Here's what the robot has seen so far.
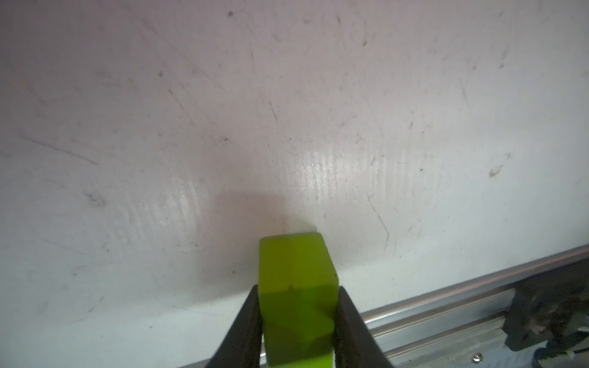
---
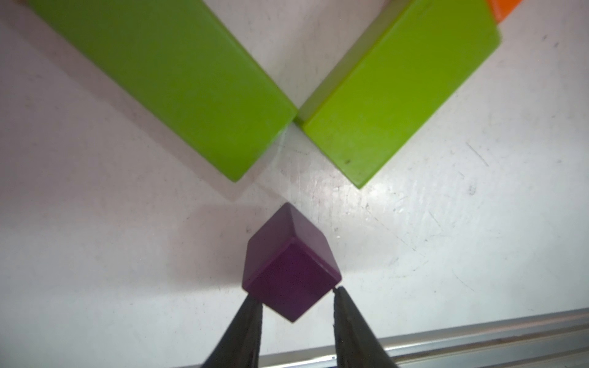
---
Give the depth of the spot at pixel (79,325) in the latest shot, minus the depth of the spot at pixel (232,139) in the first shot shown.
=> 28 mm
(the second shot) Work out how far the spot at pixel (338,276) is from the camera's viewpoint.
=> 84 mm
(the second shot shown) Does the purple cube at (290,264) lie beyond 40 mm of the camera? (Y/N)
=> Y
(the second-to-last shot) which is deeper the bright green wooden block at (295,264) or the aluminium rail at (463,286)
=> the aluminium rail
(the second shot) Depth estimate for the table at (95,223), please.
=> 92 mm
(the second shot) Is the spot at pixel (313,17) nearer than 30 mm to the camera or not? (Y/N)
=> N
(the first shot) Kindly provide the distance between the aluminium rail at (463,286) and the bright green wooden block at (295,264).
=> 139 mm
